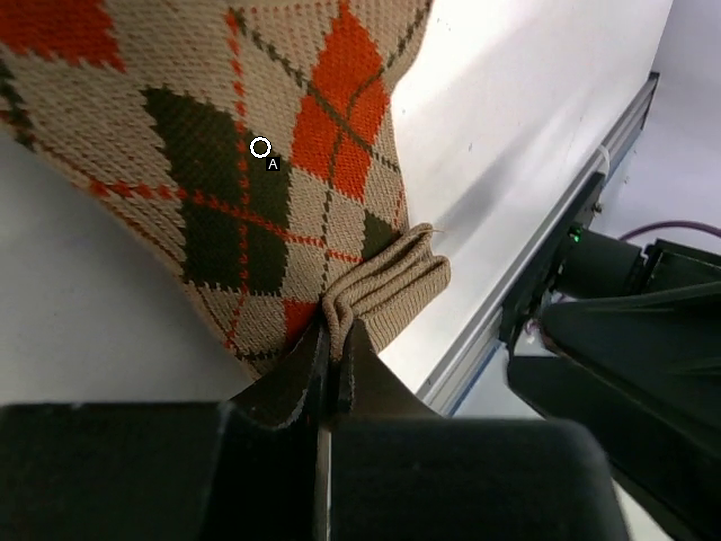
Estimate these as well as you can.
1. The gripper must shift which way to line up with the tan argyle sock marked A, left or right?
left
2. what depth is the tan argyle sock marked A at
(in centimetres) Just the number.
8.9
